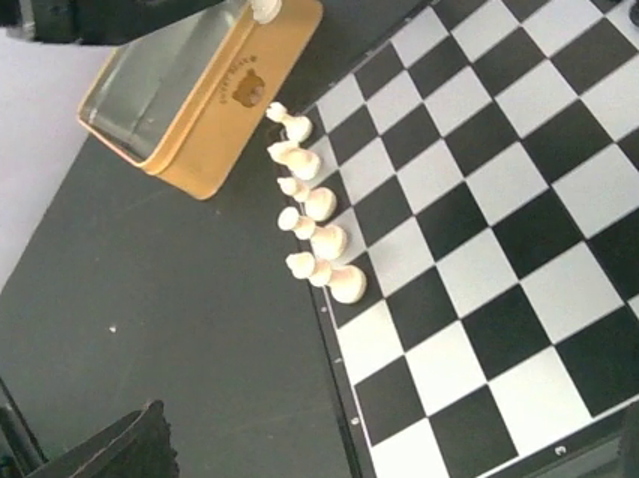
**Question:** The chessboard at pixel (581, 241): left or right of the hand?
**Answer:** Right.

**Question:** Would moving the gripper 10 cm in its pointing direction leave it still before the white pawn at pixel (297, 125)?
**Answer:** Yes.

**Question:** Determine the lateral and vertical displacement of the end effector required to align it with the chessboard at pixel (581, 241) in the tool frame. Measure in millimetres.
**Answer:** 77 mm right, then 35 mm down.

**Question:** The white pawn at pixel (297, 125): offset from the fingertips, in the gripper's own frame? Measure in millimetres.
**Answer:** 60 mm left, then 28 mm down, then 292 mm forward.

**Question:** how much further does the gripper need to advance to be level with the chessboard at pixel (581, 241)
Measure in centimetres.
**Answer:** 14.5 cm.

